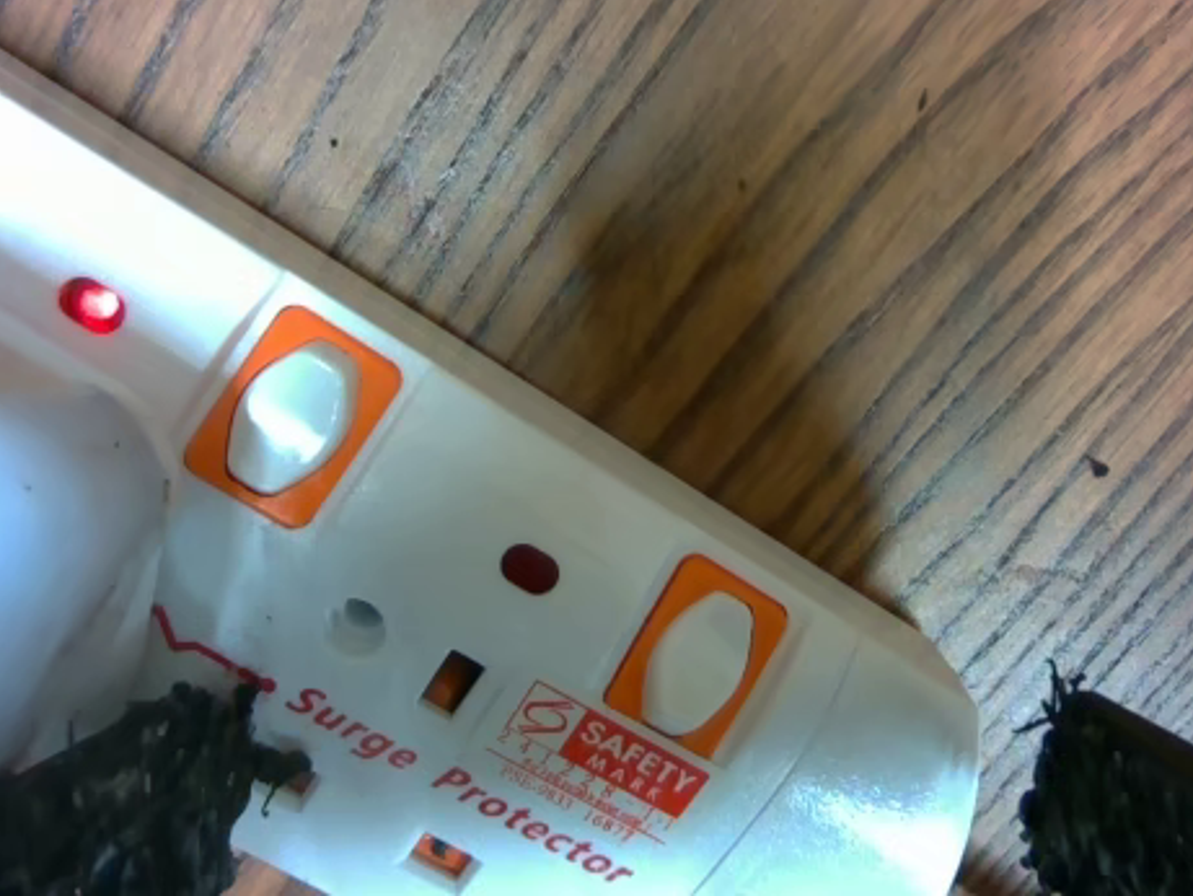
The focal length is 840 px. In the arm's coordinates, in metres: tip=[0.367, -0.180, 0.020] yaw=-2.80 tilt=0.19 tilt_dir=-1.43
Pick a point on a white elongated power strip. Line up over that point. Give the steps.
White elongated power strip: at (604, 705)
Going straight down, the gripper lands at: (641, 700)
Gap right in the picture ≈ -0.004 m
Gap up in the picture ≈ -0.001 m
Picture right, in the arm's axes = (cos(yaw), sin(yaw)) = (cos(-2.80), sin(-2.80)) = (-0.942, -0.335)
Picture up, in the arm's axes = (-sin(yaw), cos(yaw)) = (0.335, -0.942)
Move = gap right × picture right + gap up × picture up = -0.004 × (-0.942, -0.335) + (-0.001) × (0.335, -0.942) = (0.003, 0.002) m
Goal = tip + move = (0.367, -0.180) + (0.003, 0.002) = (0.370, -0.178) m
Distance to move = √(0.003² + 0.002²) = 0.004 m
Lined up before moving (within 0.02 m)? 0.004 < 0.02, so yes
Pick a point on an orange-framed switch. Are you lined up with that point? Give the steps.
Orange-framed switch: at (298, 335)
Going straight down, the gripper lands at: (641, 700)
Gap right in the picture ≈ -0.039 m
Gap up in the picture ≈ 0.043 m
Picture right, in the arm's axes = (cos(yaw), sin(yaw)) = (cos(-2.80), sin(-2.80)) = (-0.942, -0.335)
Picture up, in the arm's axes = (-sin(yaw), cos(yaw)) = (0.335, -0.942)
Move = gap right × picture right + gap up × picture up = -0.039 × (-0.942, -0.335) + 0.043 × (0.335, -0.942) = (0.051, -0.027) m
Goal = tip + move = (0.367, -0.180) + (0.051, -0.027) = (0.418, -0.207) m
Distance to move = √(0.051² + (-0.027)²) = 0.058 m
Lined up (within 0.02 m)? 0.058 ≥ 0.02, so no
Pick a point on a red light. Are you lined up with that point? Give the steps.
Red light: at (91, 301)
Going straight down, the gripper lands at: (641, 700)
Gap right in the picture ≈ -0.059 m
Gap up in the picture ≈ 0.048 m
Picture right, in the arm's axes = (cos(yaw), sin(yaw)) = (cos(-2.80), sin(-2.80)) = (-0.942, -0.335)
Picture up, in the arm's axes = (-sin(yaw), cos(yaw)) = (0.335, -0.942)
Move = gap right × picture right + gap up × picture up = -0.059 × (-0.942, -0.335) + 0.048 × (0.335, -0.942) = (0.072, -0.025) m
Goal = tip + move = (0.367, -0.180) + (0.072, -0.025) = (0.439, -0.205) m
Distance to move = √(0.072² + (-0.025)²) = 0.076 m
Lined up (within 0.02 m)? 0.076 ≥ 0.02, so no
